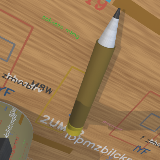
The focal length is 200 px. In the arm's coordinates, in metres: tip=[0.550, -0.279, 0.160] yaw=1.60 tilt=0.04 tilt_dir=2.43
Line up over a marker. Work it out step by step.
Marker: pixel (93, 76)
Where the gripper would land: (102, 72)
Gap right in the image ≈ -0.008 m
Gap up in the image ≈ 0.005 m
Image right, in the arm's axes = (cos(yaw), sin(yaw)) = (cos(1.60), sin(1.60)) = (-0.029, 1.000)
Image up, in the arm's axes = (-sin(yaw), cos(yaw)) = (-1.000, -0.029)
Move = gap right * image right + gap up * image up = -0.008 * (-0.029, 1.000) + 0.005 * (-1.000, -0.029) = (-0.005, -0.008) m
Goal = tip + move = (0.550, -0.279) + (-0.005, -0.008) = (0.545, -0.287) m
Distance to move = sqrt((-0.005)^2 + (-0.008)^2) = 0.009 m
Lined up to begin with (within 0.02 m)? 0.009 < 0.02, so yes
